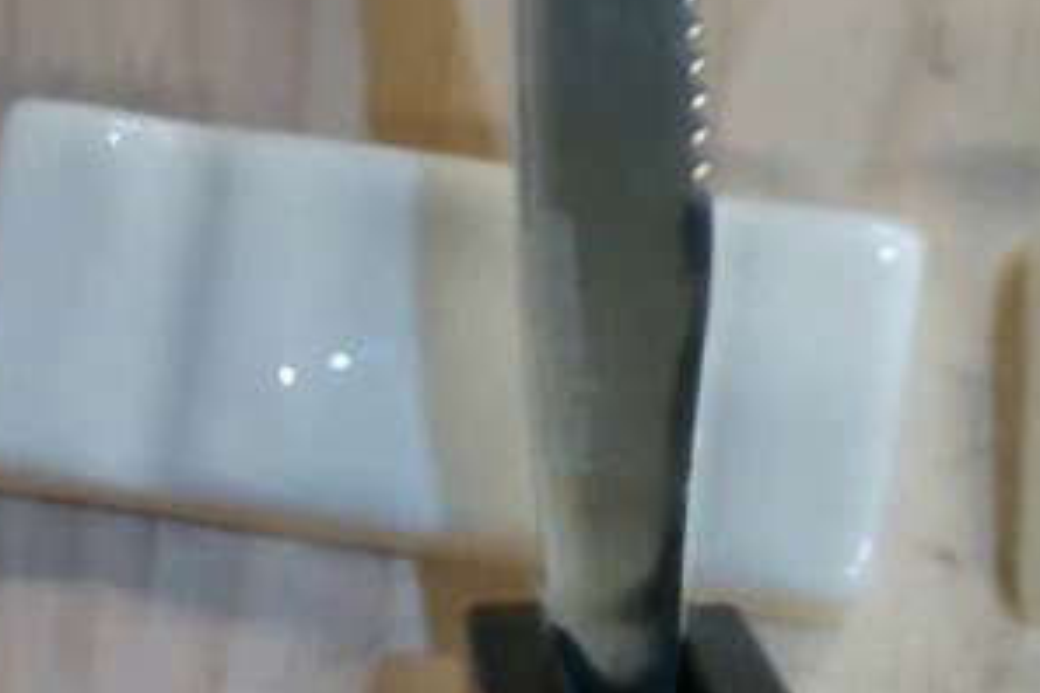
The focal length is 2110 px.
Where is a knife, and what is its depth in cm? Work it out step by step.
Location: (614, 173)
Edges: (524, 222), (710, 216)
Apparent span = √((710 − 524)² + (222 − 216)²) = 186 px
Physical span ≈ 1.4 cm
Distance from the camera = focal length × physical span ÷ apparent span = 2110 × 1.4 ÷ 186 = 15.9 cm
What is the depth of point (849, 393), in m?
0.228
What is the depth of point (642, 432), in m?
0.163
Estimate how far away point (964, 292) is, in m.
0.246
